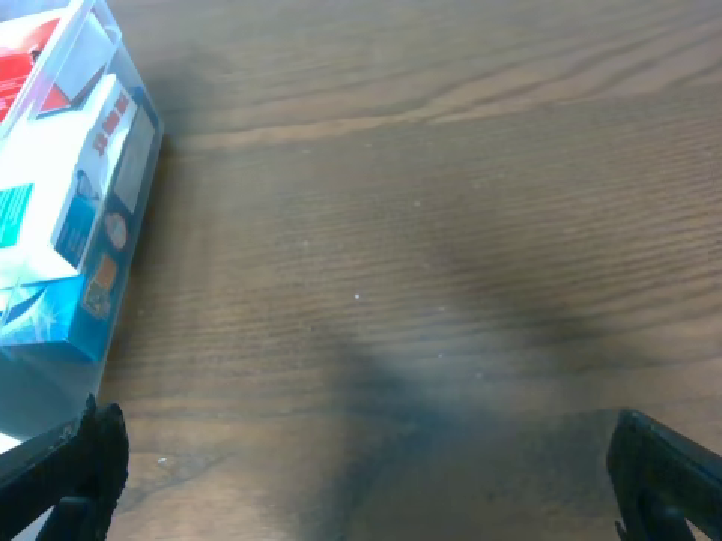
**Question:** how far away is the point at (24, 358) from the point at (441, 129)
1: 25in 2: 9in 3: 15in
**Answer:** 2

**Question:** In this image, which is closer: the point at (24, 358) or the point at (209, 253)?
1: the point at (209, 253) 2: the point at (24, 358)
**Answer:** 2

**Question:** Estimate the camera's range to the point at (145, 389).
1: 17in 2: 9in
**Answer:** 2

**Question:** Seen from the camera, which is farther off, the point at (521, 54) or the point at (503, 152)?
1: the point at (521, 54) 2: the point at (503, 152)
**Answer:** 1

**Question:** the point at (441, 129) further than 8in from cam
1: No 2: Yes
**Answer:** 2

